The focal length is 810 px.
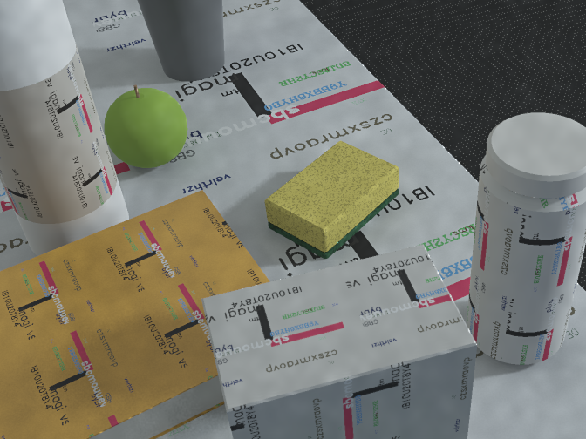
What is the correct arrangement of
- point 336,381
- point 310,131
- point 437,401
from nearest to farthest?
point 336,381, point 437,401, point 310,131

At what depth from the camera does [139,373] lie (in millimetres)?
479

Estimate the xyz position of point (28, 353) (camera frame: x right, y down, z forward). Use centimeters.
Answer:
(-16.1, 8.1, 49.8)

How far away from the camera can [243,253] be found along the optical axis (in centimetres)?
54.5

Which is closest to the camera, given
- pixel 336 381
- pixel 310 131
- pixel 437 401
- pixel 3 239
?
pixel 336 381

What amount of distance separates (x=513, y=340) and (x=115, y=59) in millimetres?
503

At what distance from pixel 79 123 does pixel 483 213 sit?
270 mm

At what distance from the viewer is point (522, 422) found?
0.464 meters

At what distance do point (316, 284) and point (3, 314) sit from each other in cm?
27.0

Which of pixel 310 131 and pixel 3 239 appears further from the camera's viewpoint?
pixel 310 131

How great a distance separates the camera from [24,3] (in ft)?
1.551

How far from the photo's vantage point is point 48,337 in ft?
1.660

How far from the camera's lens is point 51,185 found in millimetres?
546

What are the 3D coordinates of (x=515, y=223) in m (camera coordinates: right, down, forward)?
(0.115, 0.002, 0.412)

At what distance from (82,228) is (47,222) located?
0.024 metres

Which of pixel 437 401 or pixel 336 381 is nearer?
pixel 336 381

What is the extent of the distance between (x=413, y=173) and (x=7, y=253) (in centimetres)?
31.5

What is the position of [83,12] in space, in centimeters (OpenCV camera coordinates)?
(-22.5, -22.3, 87.8)

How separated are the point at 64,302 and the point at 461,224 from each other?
0.283 metres

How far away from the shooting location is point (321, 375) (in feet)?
1.000

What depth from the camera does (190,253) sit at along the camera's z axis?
0.549 metres

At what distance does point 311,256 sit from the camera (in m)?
0.578
